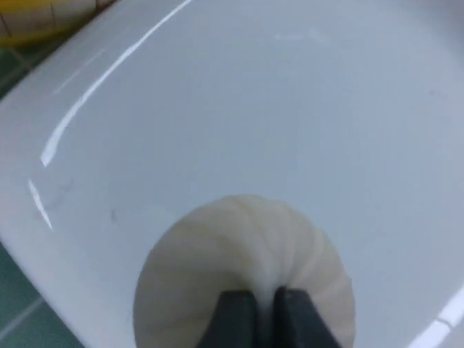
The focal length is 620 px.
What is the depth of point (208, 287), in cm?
11.5
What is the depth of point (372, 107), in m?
0.29
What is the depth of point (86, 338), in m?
0.24
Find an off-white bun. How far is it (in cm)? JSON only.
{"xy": [245, 244], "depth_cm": 11.5}
